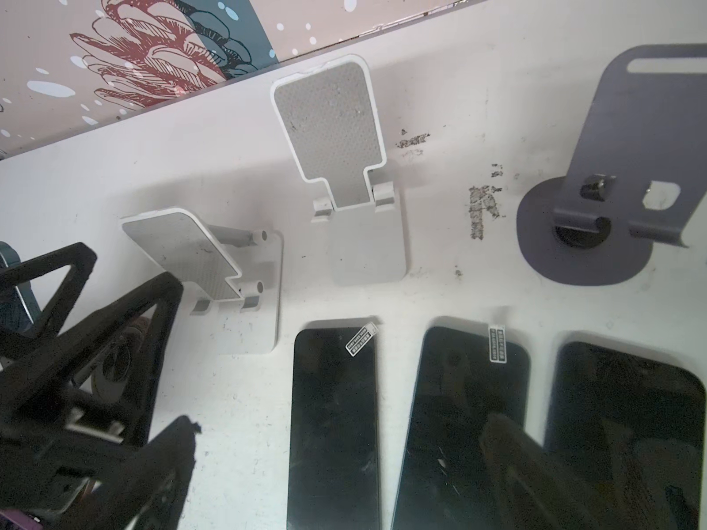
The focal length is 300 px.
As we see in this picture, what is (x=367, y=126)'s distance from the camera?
0.195 metres

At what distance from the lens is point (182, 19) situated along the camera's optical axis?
0.360 m

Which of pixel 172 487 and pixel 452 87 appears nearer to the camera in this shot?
pixel 172 487

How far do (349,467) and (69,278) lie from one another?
0.759ft

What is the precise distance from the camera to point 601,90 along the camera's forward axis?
0.150m

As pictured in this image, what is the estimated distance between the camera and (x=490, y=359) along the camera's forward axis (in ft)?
0.695

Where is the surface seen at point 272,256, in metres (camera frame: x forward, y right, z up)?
(0.298, -0.082, 0.008)

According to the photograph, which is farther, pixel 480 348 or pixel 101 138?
pixel 101 138

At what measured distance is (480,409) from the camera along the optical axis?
0.207 meters

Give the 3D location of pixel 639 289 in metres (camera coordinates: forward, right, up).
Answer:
(0.208, 0.193, -0.015)

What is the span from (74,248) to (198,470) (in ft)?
0.651

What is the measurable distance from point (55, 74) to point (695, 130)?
0.697 m

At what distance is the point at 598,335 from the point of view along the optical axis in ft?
0.680

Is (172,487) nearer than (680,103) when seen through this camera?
Yes

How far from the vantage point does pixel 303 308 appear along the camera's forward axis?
27.4 centimetres

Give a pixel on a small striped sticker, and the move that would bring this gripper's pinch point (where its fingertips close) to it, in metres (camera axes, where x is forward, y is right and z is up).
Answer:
(361, 341), offset (0.145, 0.010, -0.008)

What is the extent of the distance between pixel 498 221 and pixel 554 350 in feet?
0.318

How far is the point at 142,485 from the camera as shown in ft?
0.230
